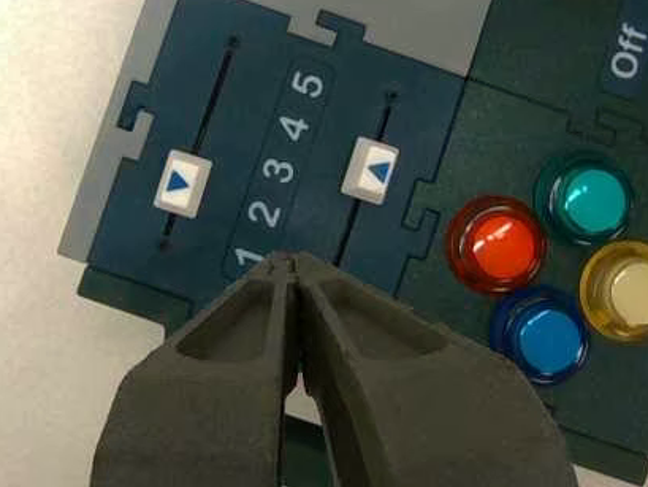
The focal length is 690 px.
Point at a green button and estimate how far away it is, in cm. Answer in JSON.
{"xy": [591, 197], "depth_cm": 22.1}
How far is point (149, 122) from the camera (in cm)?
22.7
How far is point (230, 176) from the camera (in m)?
0.227
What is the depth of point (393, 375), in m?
0.087
